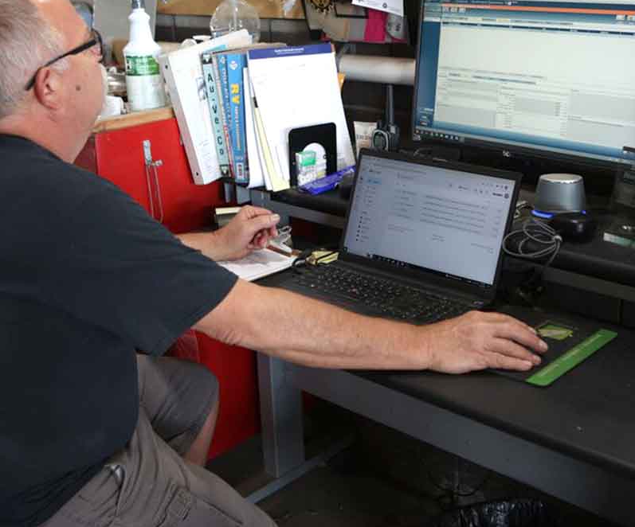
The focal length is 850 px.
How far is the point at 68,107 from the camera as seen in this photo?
4.43 feet

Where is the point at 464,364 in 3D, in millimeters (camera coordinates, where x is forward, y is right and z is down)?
(1364, 232, 159)

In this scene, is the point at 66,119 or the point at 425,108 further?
the point at 425,108

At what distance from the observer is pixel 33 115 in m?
1.32

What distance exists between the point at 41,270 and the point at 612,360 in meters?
0.92

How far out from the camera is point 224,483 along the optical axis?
1.47 m

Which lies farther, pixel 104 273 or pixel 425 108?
pixel 425 108

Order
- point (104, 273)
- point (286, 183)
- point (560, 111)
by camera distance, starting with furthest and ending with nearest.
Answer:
point (286, 183), point (560, 111), point (104, 273)

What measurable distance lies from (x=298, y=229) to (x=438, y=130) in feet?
1.67

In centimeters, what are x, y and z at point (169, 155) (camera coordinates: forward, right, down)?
(208, -36, -26)

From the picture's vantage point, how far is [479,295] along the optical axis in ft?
5.25

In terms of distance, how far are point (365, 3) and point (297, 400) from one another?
1038 millimetres

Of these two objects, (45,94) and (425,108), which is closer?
(45,94)

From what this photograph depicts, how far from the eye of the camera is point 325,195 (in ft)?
6.39

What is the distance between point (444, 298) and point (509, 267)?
0.43 ft

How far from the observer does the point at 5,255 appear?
1177mm

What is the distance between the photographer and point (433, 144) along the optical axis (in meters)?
2.02

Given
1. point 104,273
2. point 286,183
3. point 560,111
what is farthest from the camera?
point 286,183

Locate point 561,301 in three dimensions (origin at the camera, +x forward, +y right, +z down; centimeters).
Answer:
(194, 55, 8)

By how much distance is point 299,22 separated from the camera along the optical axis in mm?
2378

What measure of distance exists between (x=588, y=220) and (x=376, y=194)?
425mm

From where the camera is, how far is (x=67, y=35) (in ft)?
4.37

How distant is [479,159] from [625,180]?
15.9 inches
